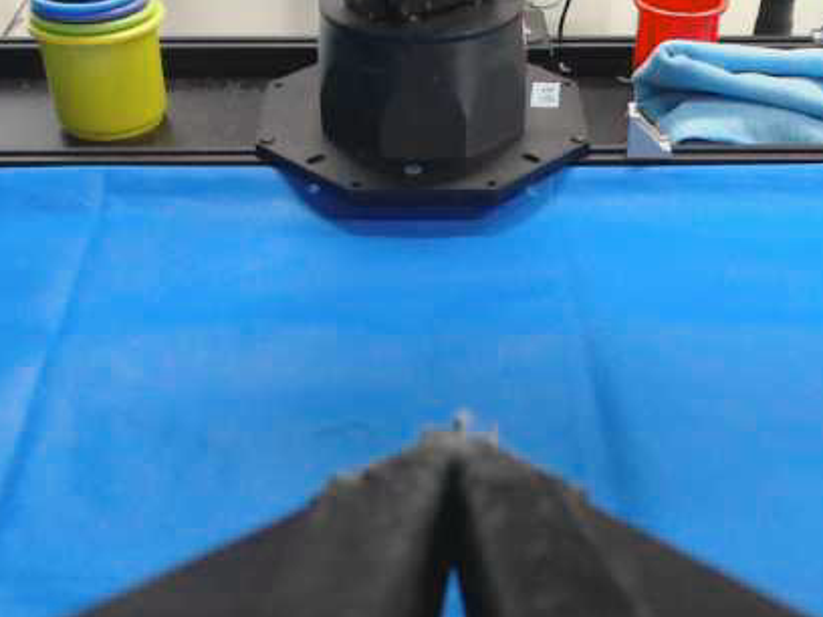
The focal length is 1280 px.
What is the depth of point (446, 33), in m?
0.740
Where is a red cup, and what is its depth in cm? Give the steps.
Pixel: (680, 15)
Endpoints: (638, 25), (719, 25)
Apparent size = 719 - 638 = 81 px
Actual size ≈ 5.9 cm
Distance from the camera = focal length · actual size / apparent size = 1280 · 5.9 / 81 = 93.2 cm
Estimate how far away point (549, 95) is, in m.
0.890
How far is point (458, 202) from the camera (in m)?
0.787
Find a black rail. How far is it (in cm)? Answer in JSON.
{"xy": [61, 156], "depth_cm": 84.6}
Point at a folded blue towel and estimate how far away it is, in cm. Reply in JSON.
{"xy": [759, 89], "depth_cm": 87.5}
